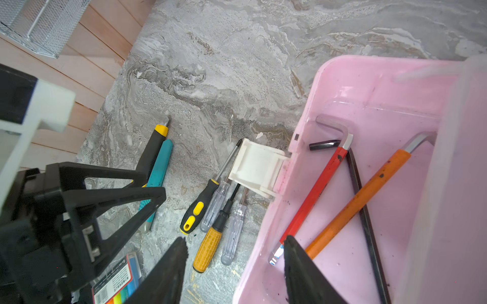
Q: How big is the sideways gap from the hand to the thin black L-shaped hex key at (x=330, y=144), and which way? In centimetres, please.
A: right: 12.6 cm
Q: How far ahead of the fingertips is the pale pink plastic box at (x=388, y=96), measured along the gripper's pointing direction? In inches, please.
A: 5.1 in
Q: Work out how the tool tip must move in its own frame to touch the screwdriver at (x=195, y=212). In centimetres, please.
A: left: 5.0 cm; down: 10.1 cm; forward: 12.2 cm
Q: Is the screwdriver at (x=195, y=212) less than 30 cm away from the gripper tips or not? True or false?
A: true
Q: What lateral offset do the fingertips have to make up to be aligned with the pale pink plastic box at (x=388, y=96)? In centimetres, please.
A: right: 17.6 cm
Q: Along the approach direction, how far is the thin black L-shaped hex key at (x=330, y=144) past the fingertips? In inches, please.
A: 5.1 in
